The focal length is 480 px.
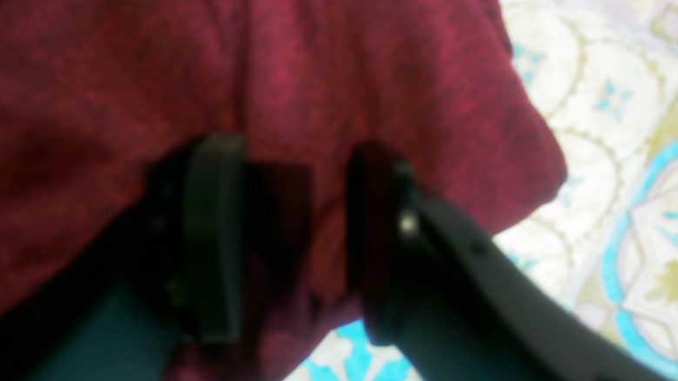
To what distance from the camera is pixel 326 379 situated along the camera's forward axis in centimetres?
15.5

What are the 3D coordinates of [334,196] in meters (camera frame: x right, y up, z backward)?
(-0.001, -0.002, -0.117)

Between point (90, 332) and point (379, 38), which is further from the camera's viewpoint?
point (379, 38)

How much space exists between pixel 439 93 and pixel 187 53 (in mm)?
60

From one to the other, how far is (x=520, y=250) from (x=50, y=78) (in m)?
0.140

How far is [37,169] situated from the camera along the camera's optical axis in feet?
0.347

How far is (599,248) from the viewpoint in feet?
0.518

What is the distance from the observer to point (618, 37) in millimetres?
152

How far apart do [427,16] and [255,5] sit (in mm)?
40

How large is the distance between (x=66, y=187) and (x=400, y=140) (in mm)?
81

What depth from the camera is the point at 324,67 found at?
0.383ft

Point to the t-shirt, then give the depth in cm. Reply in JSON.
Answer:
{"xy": [83, 45], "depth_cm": 10.7}

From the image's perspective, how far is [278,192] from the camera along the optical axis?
0.381 ft

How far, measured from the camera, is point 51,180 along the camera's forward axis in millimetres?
106

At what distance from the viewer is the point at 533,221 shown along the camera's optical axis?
15.5 centimetres

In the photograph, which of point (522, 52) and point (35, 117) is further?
point (522, 52)

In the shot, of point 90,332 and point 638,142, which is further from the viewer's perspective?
point 638,142

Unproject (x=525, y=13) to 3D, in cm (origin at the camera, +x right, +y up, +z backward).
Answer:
(5.4, 5.2, -14.7)
